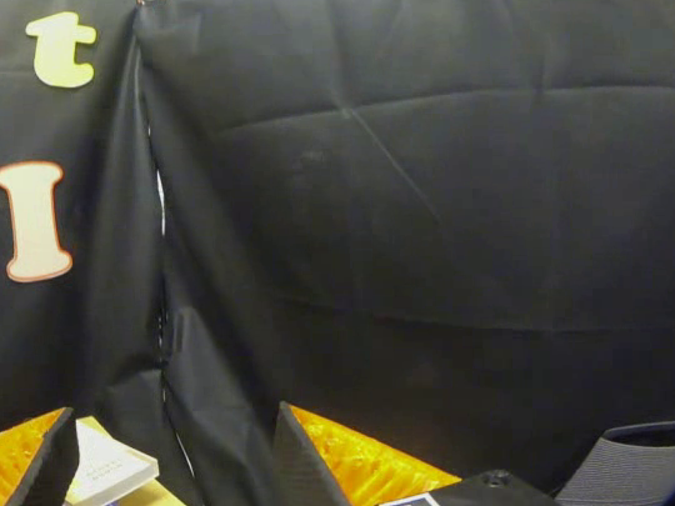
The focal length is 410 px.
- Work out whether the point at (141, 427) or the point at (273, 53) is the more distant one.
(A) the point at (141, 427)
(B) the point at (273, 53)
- (A) the point at (141, 427)
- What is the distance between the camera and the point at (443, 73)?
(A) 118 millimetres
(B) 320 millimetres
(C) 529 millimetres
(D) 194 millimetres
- (C) 529 millimetres
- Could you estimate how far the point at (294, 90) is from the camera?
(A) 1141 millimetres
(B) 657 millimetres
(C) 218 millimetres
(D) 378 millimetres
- (B) 657 millimetres
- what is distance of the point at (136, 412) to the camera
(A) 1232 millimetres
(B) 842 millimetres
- (B) 842 millimetres
